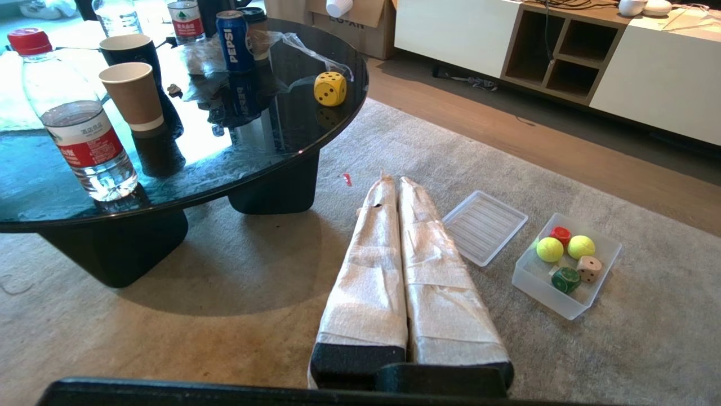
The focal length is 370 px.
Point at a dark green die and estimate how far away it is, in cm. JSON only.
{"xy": [566, 278], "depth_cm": 89.6}
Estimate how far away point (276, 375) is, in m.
0.77
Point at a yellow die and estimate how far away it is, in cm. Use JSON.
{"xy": [329, 86], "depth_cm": 68.5}
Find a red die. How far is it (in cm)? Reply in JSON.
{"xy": [561, 234], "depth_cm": 100.5}
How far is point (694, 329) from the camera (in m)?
0.86
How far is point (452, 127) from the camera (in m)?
1.52
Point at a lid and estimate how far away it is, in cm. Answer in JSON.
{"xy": [29, 40], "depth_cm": 37.2}
